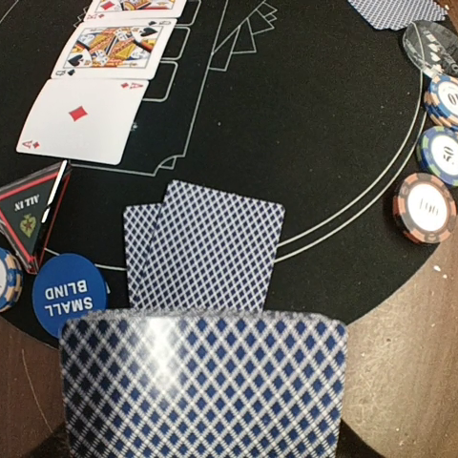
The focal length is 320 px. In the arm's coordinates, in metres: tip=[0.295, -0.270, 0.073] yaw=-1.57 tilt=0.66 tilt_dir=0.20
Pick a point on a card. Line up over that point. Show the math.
Card: at (80, 119)
Spot straight below the gripper: (222, 370)
Gap right in the picture ≈ -0.089 m
Gap up in the picture ≈ 0.148 m
Picture right, in the arm's axes = (cos(yaw), sin(yaw)) = (cos(-1.57), sin(-1.57)) = (0.001, -1.000)
Picture up, in the arm's axes = (-sin(yaw), cos(yaw)) = (1.000, 0.001)
Move = gap right × picture right + gap up × picture up = -0.089 × (0.001, -1.000) + 0.148 × (1.000, 0.001) = (0.148, 0.089) m
Target = tip + move = (0.295, -0.270) + (0.148, 0.089) = (0.443, -0.181) m
Distance to move = √(0.148² + 0.089²) = 0.173 m
Lined up already (within 0.02 m)? 0.173 ≥ 0.02, so no
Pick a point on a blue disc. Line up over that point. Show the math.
Blue disc: at (70, 290)
Spot straight below the gripper: (222, 370)
Gap right in the picture ≈ -0.082 m
Gap up in the picture ≈ 0.039 m
Picture right, in the arm's axes = (cos(yaw), sin(yaw)) = (cos(-1.57), sin(-1.57)) = (0.001, -1.000)
Picture up, in the arm's axes = (-sin(yaw), cos(yaw)) = (1.000, 0.001)
Move = gap right × picture right + gap up × picture up = -0.082 × (0.001, -1.000) + 0.039 × (1.000, 0.001) = (0.039, 0.082) m
Target = tip + move = (0.295, -0.270) + (0.039, 0.082) = (0.334, -0.188) m
Distance to move = √(0.039² + 0.082²) = 0.091 m
Lined up already (within 0.02 m)? 0.091 ≥ 0.02, so no
